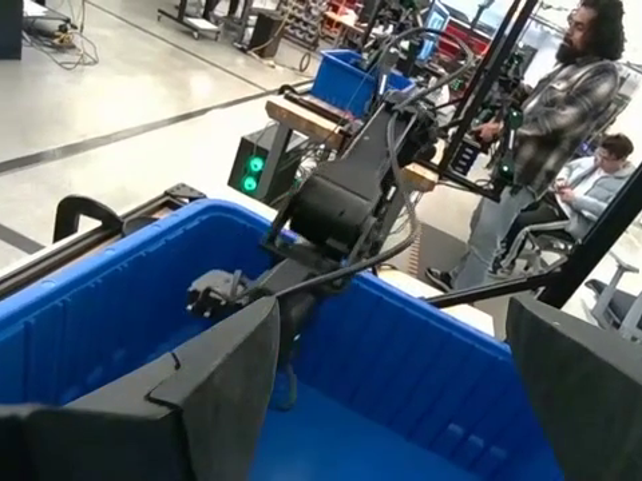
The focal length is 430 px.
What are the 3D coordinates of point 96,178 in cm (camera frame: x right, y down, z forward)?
(-116.9, -32.7, 239.8)

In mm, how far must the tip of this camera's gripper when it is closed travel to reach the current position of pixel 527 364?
30

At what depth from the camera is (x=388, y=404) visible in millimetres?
589

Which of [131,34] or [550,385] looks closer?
[550,385]

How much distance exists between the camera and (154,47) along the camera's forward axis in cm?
459.7

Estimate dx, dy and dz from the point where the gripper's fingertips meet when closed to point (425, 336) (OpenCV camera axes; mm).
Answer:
(112, 101, 429)

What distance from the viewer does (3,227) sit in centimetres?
189.3

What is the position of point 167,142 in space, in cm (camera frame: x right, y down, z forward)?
(-101.2, -65.7, 300.8)

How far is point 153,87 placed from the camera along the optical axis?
371.7cm

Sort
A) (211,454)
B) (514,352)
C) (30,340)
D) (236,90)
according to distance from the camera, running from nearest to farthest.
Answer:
(211,454)
(514,352)
(30,340)
(236,90)

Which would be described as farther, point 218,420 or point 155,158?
point 155,158

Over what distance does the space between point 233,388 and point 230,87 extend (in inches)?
185.93

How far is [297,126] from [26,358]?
5.234 ft

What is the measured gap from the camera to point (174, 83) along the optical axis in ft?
13.087

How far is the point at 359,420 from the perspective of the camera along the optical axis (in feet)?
1.954

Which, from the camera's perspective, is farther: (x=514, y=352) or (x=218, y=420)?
(x=514, y=352)

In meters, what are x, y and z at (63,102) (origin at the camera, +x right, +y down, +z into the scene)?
(-1.656, -0.897, 2.971)

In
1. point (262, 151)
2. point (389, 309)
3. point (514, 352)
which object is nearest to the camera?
point (514, 352)

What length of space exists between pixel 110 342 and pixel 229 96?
4041 mm

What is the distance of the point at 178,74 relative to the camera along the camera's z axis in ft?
13.850

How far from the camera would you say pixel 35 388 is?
39.5 cm

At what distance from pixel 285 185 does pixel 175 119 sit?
144.0 cm

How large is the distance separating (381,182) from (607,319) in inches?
90.27

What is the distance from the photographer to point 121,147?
274.4cm

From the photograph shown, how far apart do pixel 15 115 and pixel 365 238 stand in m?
2.966

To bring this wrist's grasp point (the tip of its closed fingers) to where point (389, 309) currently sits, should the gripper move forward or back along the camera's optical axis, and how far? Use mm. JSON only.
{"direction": "forward", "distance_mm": 431}

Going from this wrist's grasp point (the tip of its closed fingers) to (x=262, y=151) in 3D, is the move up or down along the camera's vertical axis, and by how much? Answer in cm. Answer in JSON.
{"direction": "up", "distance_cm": 47.6}
